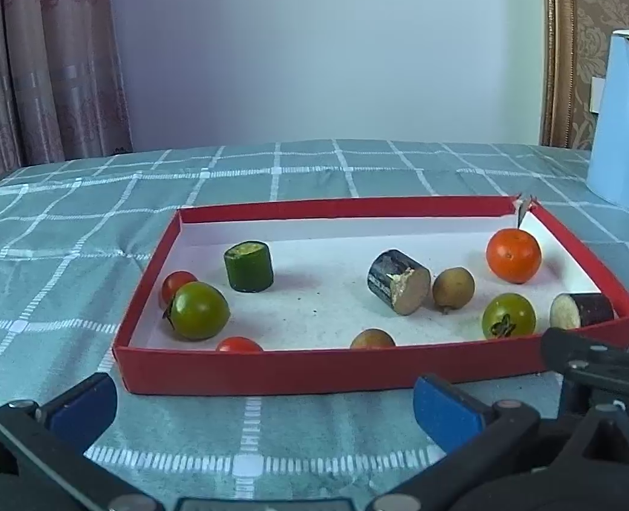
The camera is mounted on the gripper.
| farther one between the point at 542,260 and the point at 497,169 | the point at 497,169 |
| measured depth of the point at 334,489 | 17.7 centimeters |
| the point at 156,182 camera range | 54.2 centimeters |
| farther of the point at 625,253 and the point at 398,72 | the point at 398,72 |
